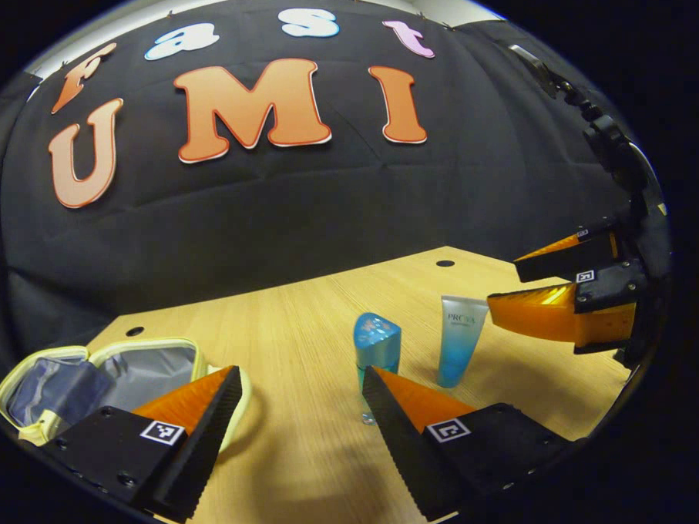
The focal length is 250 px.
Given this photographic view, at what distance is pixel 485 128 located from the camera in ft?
1.976

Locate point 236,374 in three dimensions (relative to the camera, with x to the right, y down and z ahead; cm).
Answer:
(-6.4, 7.7, 12.1)

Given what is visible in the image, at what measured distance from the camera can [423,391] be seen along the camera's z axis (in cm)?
11.0

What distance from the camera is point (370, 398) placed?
0.127m

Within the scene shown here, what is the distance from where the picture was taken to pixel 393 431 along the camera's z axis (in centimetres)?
8.7

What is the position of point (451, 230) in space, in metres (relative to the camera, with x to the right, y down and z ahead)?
(0.311, -0.107, 0.697)

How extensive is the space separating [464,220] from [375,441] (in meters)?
0.697

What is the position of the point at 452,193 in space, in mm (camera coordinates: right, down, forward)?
(316, -226, 668)

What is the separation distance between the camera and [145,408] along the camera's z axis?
0.061m

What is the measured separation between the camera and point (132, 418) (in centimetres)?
4.7

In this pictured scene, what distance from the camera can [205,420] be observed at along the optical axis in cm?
6.9

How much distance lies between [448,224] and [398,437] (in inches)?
27.59

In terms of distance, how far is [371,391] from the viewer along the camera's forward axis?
0.128 metres

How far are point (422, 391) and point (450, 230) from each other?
0.669 m

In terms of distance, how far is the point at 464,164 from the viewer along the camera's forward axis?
2.112ft

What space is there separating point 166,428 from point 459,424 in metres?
0.111
